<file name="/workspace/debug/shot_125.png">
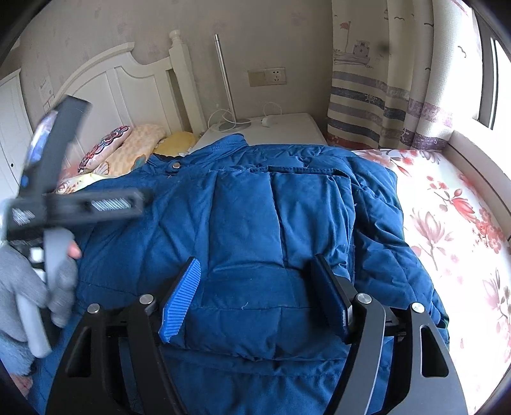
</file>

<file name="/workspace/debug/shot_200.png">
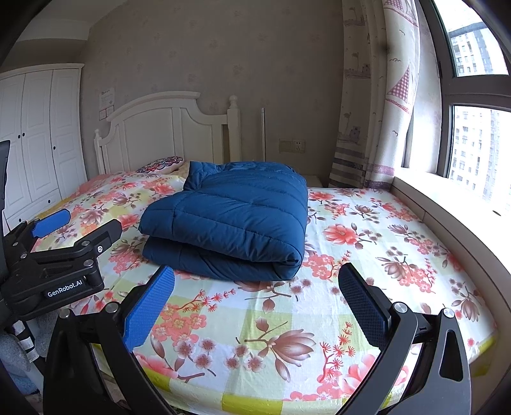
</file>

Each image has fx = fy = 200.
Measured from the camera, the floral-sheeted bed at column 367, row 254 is three hundred four millimetres away.
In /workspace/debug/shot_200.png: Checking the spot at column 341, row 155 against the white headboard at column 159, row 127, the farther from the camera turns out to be the white headboard at column 159, row 127.
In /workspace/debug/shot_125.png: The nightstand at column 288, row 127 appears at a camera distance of seven hundred forty-eight millimetres.
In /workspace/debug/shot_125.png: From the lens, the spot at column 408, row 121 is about two hundred fifty-six millimetres away.
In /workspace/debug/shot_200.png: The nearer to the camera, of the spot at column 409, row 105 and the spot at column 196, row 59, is the spot at column 409, row 105.
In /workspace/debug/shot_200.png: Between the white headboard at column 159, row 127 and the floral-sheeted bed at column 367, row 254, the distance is one thousand five hundred ninety-seven millimetres.
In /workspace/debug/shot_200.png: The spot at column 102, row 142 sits one thousand four hundred fifty-five millimetres from the camera.
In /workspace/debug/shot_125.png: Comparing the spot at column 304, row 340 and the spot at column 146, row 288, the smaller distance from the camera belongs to the spot at column 304, row 340.
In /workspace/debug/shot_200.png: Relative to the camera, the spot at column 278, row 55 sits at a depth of one thousand twenty-seven millimetres.
